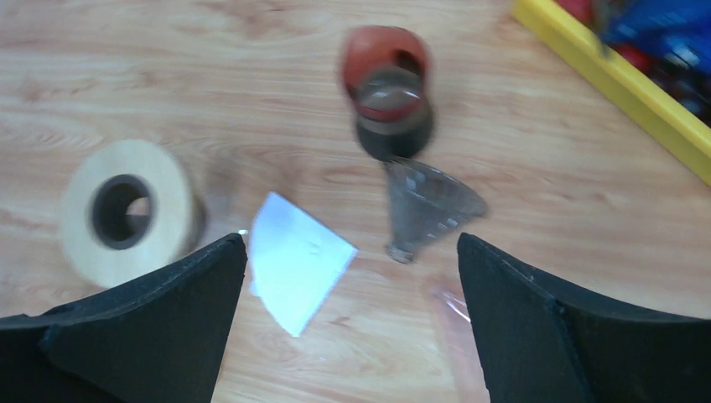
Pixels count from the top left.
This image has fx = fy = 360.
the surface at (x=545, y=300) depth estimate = 81 mm.
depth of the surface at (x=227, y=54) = 458 mm.
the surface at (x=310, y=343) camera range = 387 mm.
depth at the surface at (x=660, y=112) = 305 mm.
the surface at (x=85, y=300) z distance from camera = 81 mm.
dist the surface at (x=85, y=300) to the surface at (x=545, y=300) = 104 mm.
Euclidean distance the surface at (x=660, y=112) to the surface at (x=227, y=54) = 464 mm.
